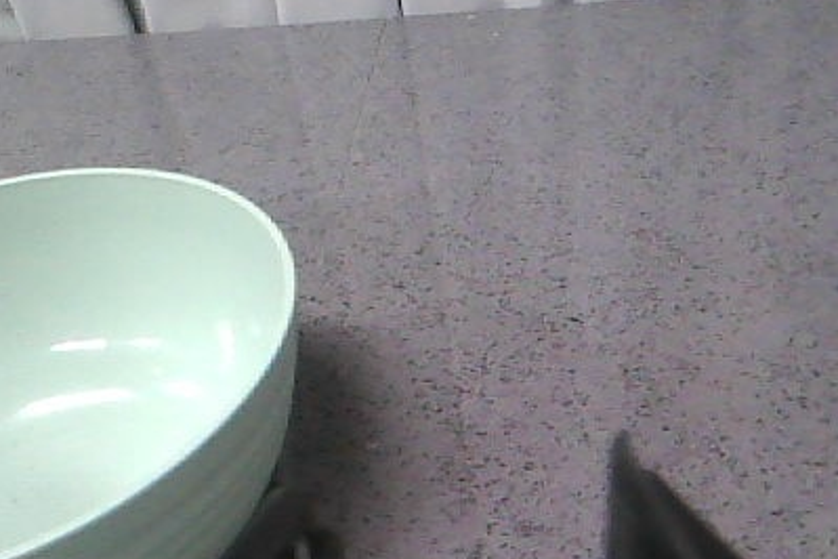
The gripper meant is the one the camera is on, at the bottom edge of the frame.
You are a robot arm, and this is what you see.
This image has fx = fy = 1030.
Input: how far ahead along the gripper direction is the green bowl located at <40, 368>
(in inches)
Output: Roughly 10.8 inches.
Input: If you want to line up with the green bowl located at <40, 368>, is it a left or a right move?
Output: Left.
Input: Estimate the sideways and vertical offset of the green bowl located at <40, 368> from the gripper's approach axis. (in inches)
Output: Left: 6.5 inches, then down: 4.3 inches.
